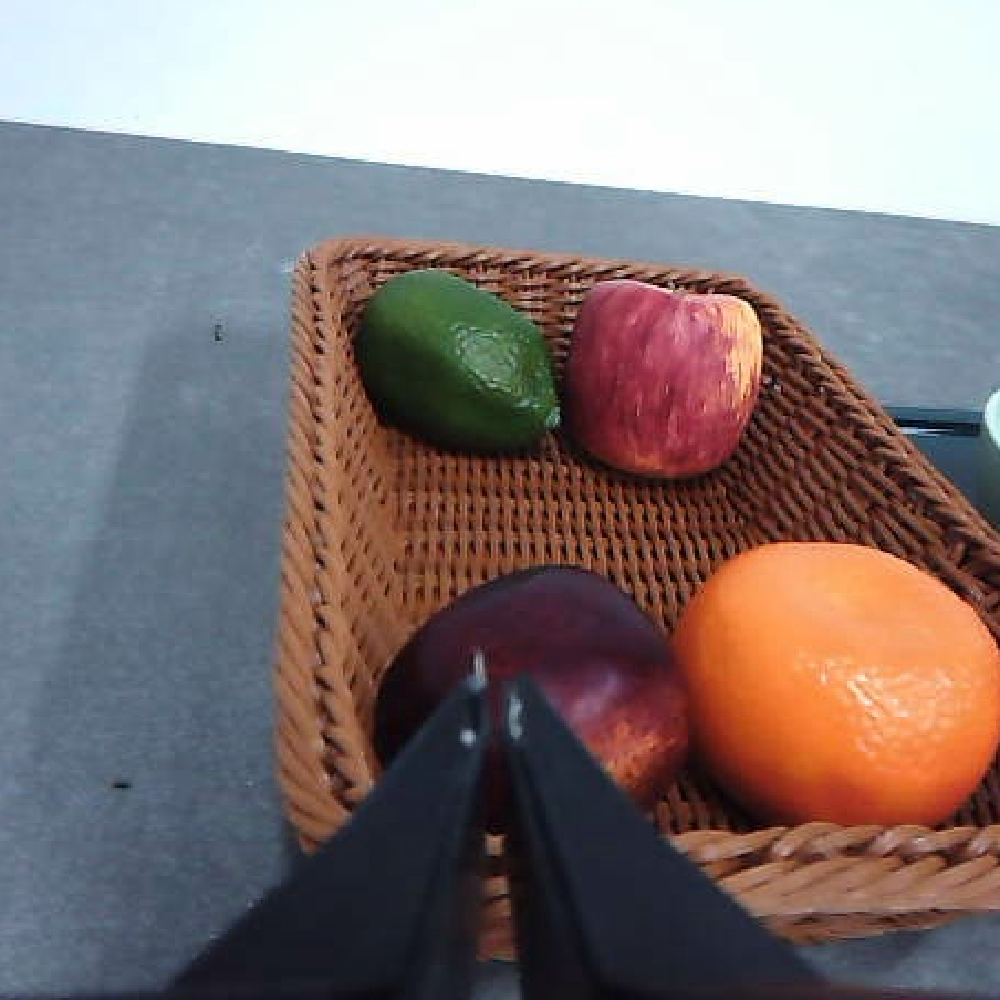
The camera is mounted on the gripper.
Q: What would you say the width of the red-yellow apple is? Measure in inches. Leave out the unit.
A: 3
Q: Ignore everything else; how wide is the green fruit? Measure in inches. Leave out the unit.
A: 3
Q: Depth to the orange, please. Measure in inches. Leave out the unit.
A: 9
Q: Quick one: depth of the green fruit? Measure in inches. Leave out the unit.
A: 14
